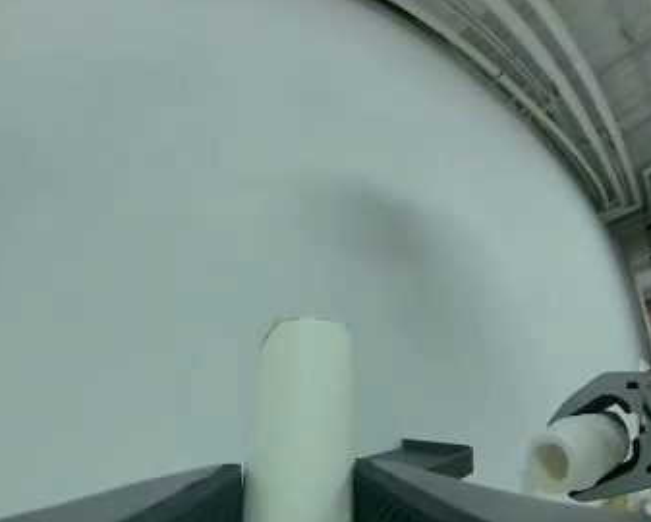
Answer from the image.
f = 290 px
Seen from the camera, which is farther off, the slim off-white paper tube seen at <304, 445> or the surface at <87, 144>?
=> The surface at <87, 144>
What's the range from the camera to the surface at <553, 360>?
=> About 0.534 m
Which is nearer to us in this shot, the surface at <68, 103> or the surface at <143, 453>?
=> The surface at <143, 453>
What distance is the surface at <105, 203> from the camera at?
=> About 0.220 m
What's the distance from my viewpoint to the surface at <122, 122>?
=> About 0.263 m
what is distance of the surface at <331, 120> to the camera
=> About 0.438 m
